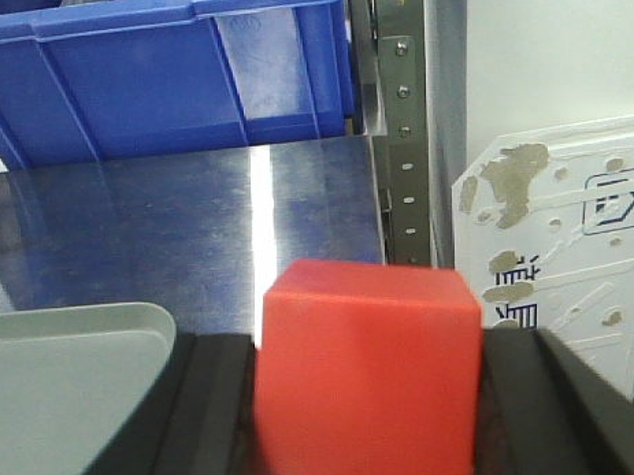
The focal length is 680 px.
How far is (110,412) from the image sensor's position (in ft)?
1.236

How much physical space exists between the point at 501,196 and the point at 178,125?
48.0cm

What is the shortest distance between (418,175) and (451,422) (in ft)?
2.338

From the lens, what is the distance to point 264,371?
100 millimetres

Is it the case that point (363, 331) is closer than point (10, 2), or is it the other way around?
point (363, 331)

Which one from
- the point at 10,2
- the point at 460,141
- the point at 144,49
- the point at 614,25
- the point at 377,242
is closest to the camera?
the point at 377,242

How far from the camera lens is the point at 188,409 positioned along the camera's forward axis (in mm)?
92

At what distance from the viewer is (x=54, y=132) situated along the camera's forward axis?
59.1 cm

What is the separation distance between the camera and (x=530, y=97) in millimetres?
816

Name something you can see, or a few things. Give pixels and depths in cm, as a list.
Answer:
- red block (370,388): 9.8 cm
- sign plate (582,230): 94.3 cm

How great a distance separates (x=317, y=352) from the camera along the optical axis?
0.098 m

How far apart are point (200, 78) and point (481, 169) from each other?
1.446 feet

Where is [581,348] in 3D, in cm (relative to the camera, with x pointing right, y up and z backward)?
(43.7, -18.4, -110.2)

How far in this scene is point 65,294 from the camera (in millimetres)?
463

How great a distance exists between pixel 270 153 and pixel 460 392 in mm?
483

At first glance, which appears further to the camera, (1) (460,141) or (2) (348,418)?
(1) (460,141)

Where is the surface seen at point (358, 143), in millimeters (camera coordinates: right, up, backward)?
(35, 81, -570)

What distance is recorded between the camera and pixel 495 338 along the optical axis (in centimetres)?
10.6
